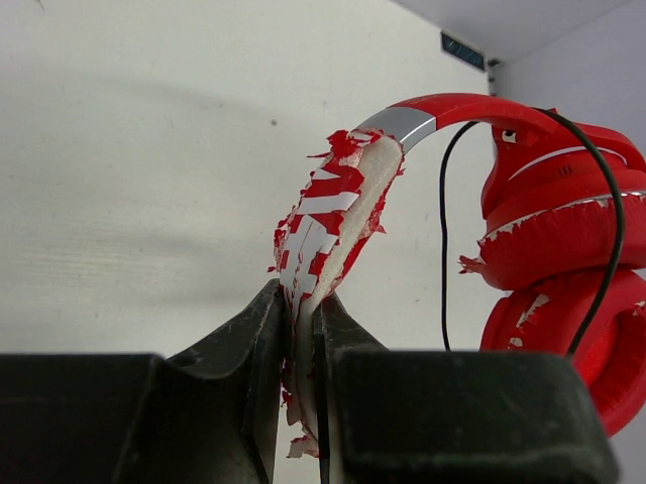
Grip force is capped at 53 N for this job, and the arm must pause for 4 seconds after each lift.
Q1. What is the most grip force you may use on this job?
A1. 53 N

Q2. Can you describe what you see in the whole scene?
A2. A pair of worn red headphones with a black cable is held up by black gripper fingers. The covering is peeling off in flakes, showing white material underneath. Behind them is a pale, mostly bare surface with a few small specks.

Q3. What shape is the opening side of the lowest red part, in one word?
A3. Round

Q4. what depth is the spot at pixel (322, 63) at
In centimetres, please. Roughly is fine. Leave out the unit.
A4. 44

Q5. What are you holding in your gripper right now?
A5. The headband of red headphones

